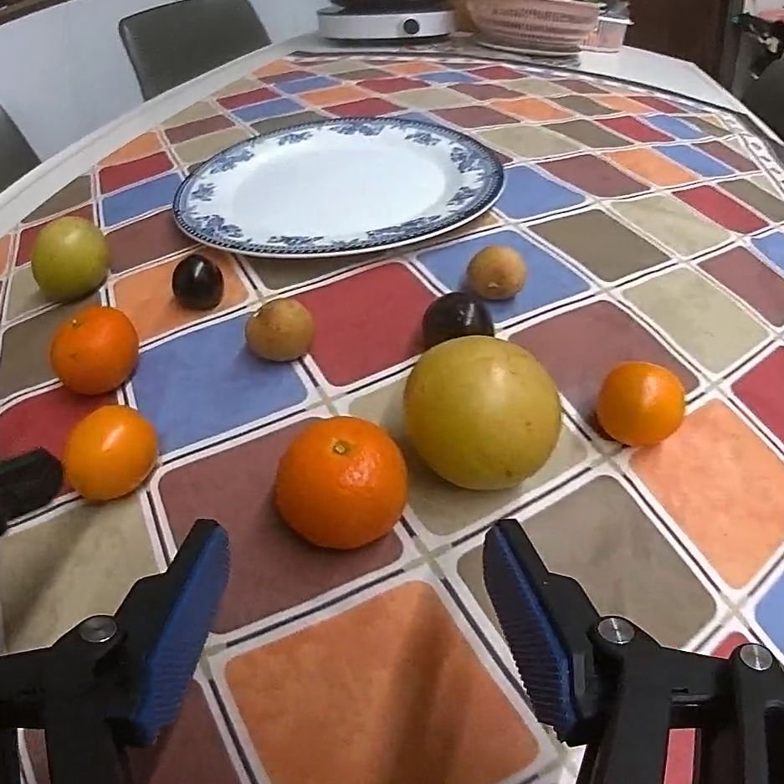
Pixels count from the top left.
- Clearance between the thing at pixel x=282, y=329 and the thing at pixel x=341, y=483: 2.4 in
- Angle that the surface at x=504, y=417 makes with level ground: 37 degrees
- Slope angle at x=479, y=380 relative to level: 16 degrees
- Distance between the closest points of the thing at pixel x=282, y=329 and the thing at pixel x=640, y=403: 4.4 in
